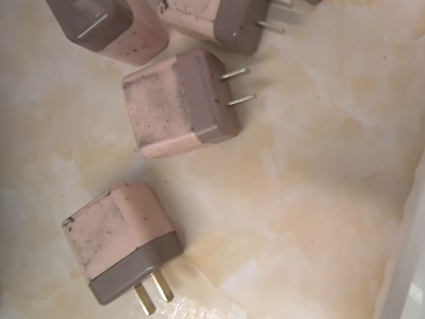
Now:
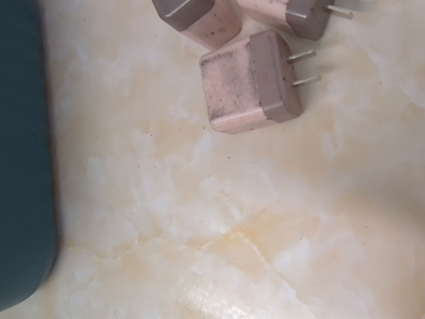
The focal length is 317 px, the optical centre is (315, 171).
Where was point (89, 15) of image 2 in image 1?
out of view
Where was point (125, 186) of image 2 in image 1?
[49, 219]
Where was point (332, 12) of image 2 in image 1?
[264, 27]
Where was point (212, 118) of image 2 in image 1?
[140, 146]
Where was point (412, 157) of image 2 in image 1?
[352, 171]
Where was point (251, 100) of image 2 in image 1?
[182, 125]
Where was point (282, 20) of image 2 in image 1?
[211, 37]
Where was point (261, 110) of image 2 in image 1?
[194, 135]
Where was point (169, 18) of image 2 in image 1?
[80, 40]
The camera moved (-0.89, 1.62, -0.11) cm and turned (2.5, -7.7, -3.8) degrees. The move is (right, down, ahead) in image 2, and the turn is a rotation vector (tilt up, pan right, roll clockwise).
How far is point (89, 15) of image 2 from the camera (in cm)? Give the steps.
In image 1: out of view, so can't triangulate
Estimated depth ≈ 22.0 cm
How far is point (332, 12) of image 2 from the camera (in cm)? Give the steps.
In image 1: (264, 27)
Lens distortion: small, but non-square pixels can throw off triangulation
Estimated depth ≈ 17.9 cm
